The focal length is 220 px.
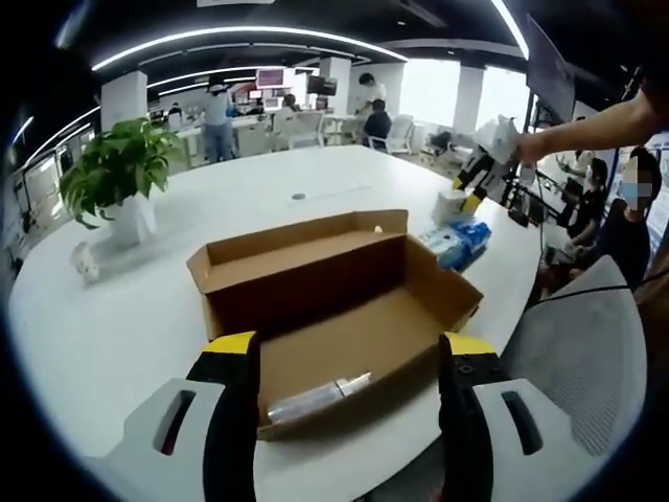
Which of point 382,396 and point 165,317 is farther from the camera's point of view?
point 165,317

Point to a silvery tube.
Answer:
[315, 395]

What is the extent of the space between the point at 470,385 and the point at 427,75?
240.44 inches

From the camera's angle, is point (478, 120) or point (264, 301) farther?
point (478, 120)

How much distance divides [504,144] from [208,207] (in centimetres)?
69.9

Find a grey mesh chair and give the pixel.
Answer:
(584, 357)

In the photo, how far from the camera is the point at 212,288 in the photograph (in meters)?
0.22

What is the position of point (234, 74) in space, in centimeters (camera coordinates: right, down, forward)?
(-309.6, -475.3, 434.6)

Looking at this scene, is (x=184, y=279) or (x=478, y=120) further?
(x=478, y=120)

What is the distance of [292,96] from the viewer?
2467 mm

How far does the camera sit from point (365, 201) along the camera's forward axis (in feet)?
2.03

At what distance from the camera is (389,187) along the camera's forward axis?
726 millimetres

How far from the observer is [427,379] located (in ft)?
0.74

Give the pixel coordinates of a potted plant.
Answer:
[115, 179]

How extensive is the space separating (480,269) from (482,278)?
0.03 meters

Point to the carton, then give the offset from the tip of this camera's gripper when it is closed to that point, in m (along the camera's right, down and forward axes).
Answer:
(453, 204), offset (0.207, -0.122, 0.252)

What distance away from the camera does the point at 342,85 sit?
5.30 m

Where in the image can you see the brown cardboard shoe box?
[335,303]

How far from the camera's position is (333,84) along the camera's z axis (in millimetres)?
3295

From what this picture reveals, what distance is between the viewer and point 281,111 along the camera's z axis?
8.108 feet

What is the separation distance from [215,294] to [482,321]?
1.269 feet

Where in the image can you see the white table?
(124, 313)

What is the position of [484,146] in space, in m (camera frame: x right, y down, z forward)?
(0.228, -0.155, 0.282)
